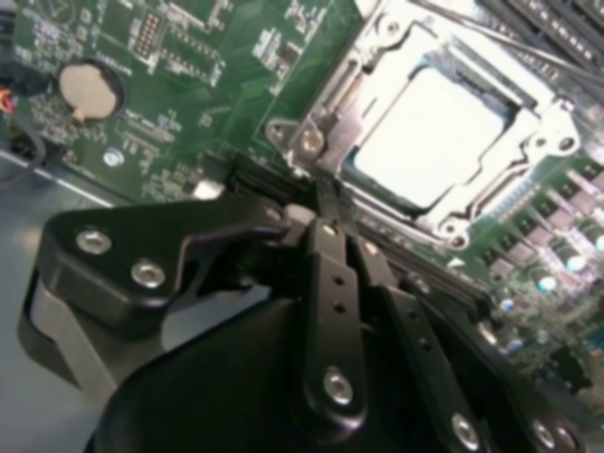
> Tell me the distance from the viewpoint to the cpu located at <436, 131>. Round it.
13 cm
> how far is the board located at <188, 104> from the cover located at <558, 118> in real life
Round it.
14 cm
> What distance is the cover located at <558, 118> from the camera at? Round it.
13 cm
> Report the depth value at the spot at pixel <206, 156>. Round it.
14 cm
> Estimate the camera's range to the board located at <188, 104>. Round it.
14 cm
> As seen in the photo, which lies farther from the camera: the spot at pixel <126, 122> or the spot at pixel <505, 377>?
the spot at pixel <126, 122>
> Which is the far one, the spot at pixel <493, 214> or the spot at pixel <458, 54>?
the spot at pixel <493, 214>
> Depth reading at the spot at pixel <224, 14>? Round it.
12 cm
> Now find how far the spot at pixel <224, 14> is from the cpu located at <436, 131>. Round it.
8 cm
